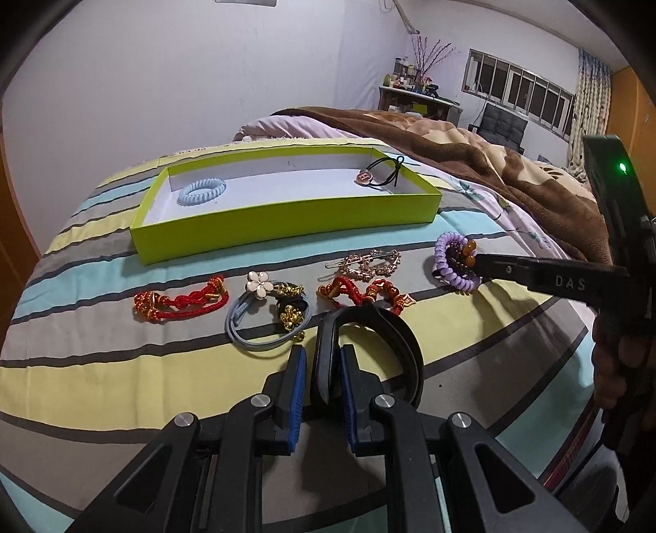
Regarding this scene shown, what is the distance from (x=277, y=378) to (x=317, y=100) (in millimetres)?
1950

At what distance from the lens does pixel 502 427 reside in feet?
0.328

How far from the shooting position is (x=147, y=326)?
0.129 m

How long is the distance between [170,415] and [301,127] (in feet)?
2.266

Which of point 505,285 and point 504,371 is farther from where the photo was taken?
point 505,285

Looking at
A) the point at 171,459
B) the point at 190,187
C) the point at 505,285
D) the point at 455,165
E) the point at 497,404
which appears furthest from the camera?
the point at 455,165

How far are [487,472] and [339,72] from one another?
217.1 centimetres

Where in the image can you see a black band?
(394,340)

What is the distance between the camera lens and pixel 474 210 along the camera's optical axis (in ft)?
0.916

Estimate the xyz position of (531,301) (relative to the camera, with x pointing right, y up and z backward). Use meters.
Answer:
(0.191, -0.013, -0.175)

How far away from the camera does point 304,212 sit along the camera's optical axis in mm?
185

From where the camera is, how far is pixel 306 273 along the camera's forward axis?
6.86 inches

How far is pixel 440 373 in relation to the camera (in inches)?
4.98

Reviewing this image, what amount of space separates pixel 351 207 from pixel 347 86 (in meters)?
2.082

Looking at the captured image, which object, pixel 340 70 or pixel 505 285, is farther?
pixel 340 70

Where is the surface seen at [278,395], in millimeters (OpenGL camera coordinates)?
(-16, -38, -82)

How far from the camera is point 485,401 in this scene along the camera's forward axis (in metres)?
0.113

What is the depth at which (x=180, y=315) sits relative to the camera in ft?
0.447
